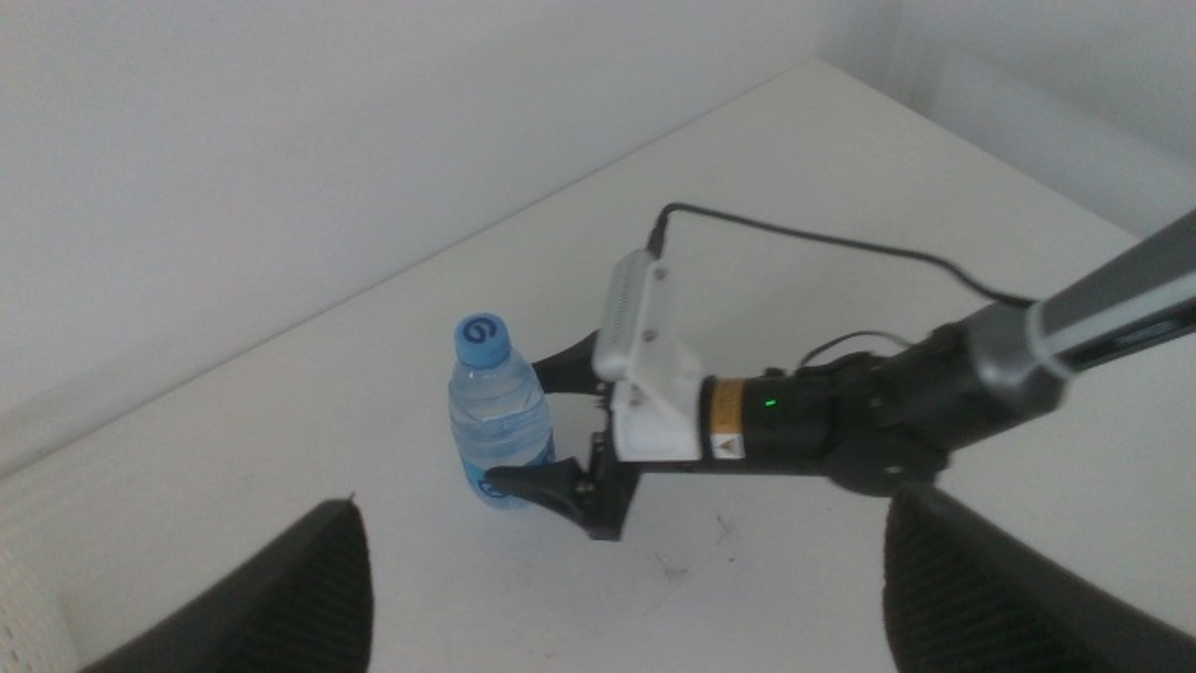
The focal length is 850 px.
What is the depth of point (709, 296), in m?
0.721
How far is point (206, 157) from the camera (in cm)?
58.2
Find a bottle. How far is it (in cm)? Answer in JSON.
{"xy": [498, 417], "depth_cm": 52.1}
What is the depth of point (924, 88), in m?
1.004
